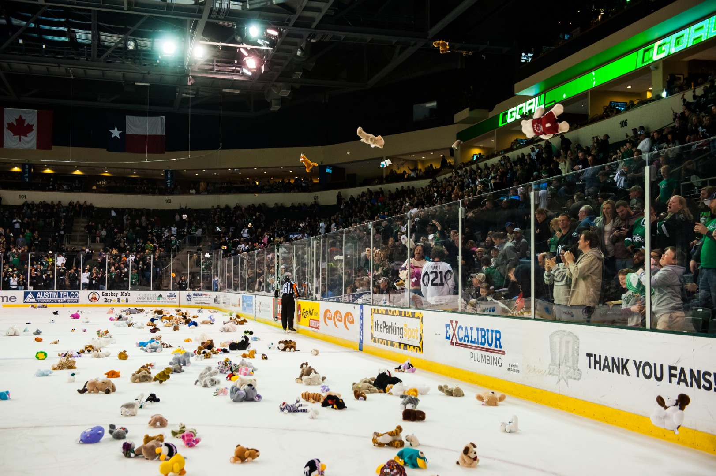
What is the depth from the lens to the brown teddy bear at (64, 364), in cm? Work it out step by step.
Opposite edges: (51, 366), (75, 364)
Actual size across the view ≈ 37.3 cm
Apparent size = √((75 − 51)² + (366 − 364)²) = 24 px
Focal length ≈ 610 px
Depth = focal length × actual size / apparent size = 610 × 37.3 / 24 = 948.0 cm
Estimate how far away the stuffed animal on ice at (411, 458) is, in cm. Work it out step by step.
Opposite edges: (397, 453), (427, 467)
Actual size across the view ≈ 24.6 cm
Apparent size = √((427 − 397)² + (467 − 453)²) = 33 px
Depth = focal length × actual size / apparent size = 610 × 24.6 / 33 = 454.7 cm
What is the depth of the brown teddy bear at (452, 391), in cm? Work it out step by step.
Opposite edges: (437, 389), (463, 392)
Actual size across the view ≈ 32.4 cm
Apparent size = √((463 − 437)² + (392 − 389)²) = 26 px
Depth = focal length × actual size / apparent size = 610 × 32.4 / 26 = 760.2 cm
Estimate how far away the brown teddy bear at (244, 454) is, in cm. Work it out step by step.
Opposite edges: (230, 457), (258, 457)
Actual size across the view ≈ 20.3 cm
Apparent size = 258 − 230 = 28 px
Depth = focal length × actual size / apparent size = 610 × 20.3 / 28 = 442.2 cm
